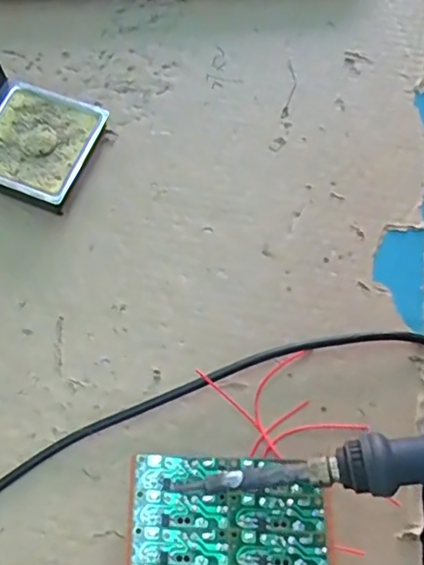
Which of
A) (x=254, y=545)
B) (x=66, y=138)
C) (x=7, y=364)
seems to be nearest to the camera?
(x=254, y=545)

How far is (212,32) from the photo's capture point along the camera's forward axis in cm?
39.1

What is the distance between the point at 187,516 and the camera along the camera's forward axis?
277 mm

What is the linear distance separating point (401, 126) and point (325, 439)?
20.1cm

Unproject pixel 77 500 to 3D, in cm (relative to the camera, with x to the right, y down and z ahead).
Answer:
(-6.7, 10.9, 28.6)

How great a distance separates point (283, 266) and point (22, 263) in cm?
15.2

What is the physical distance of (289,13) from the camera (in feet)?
1.288

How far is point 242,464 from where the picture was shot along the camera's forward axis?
28.5 centimetres

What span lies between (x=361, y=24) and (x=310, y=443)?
0.916 ft

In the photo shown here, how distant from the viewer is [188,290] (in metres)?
0.327

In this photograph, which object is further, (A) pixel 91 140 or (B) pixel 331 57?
(B) pixel 331 57

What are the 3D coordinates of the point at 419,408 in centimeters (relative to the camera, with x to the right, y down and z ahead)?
(10.6, 6.5, 30.8)

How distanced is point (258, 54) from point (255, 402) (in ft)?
0.757

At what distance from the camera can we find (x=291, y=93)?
1.222ft

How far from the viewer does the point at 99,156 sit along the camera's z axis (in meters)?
0.354

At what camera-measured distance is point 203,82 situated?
0.377 meters

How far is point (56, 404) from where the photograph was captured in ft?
0.989

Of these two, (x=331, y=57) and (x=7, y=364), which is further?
(x=331, y=57)

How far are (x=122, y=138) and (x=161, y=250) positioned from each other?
82mm

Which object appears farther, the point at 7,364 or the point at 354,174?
the point at 354,174

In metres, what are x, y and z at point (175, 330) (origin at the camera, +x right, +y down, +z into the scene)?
(-0.021, 0.027, 0.319)

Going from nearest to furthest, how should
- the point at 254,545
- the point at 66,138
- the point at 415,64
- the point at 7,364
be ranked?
the point at 254,545 → the point at 7,364 → the point at 66,138 → the point at 415,64

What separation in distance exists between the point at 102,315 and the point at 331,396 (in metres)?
0.131
